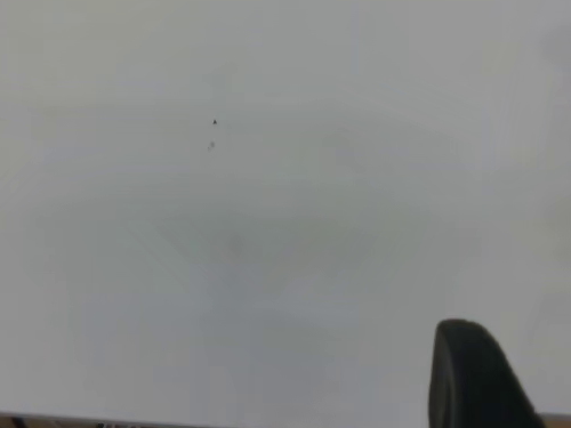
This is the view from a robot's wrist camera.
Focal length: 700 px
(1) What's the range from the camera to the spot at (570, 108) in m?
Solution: 0.550 m.
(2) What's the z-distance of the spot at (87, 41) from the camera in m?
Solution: 0.578 m.
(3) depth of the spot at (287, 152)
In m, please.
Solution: 0.530 m.
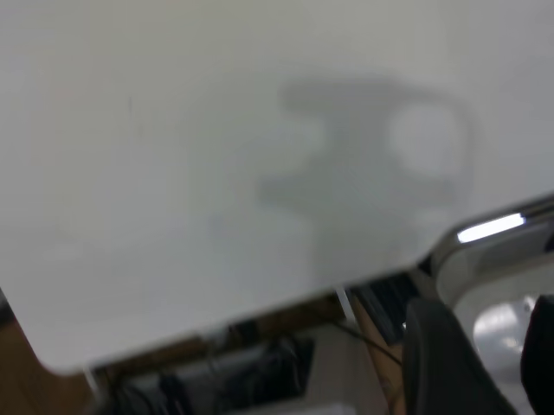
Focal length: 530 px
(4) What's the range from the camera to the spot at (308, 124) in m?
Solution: 0.460 m.
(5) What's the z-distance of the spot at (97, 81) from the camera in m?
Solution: 0.483 m.
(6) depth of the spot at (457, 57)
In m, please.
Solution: 0.432 m.
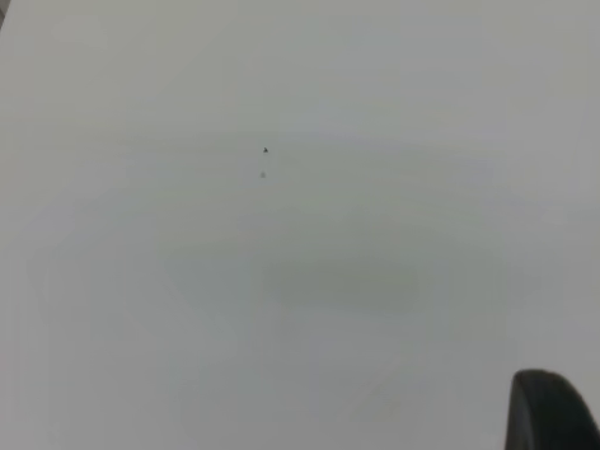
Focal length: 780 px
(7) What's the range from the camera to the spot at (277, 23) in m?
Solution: 0.604 m.
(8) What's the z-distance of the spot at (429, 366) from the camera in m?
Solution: 0.465 m.
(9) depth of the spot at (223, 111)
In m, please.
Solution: 0.565 m.
